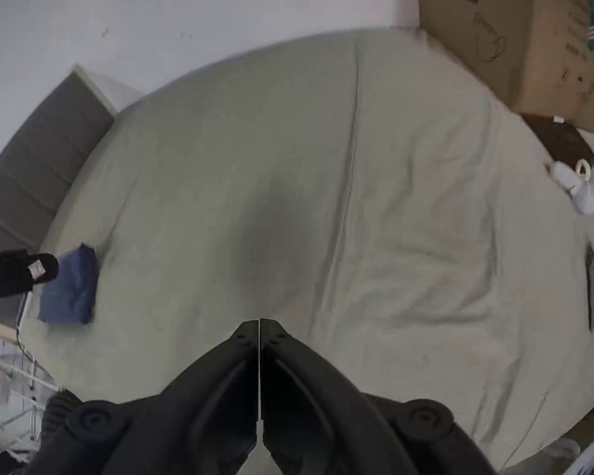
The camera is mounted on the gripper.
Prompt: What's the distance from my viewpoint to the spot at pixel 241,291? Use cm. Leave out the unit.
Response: 31.4

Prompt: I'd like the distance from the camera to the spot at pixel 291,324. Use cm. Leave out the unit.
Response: 28.2

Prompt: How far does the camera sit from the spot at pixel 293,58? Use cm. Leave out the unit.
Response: 61.7

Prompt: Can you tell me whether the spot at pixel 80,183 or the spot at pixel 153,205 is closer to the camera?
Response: spot at pixel 153,205

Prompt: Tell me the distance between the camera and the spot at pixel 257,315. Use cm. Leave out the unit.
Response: 29.4

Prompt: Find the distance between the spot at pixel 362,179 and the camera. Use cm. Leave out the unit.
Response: 35.2

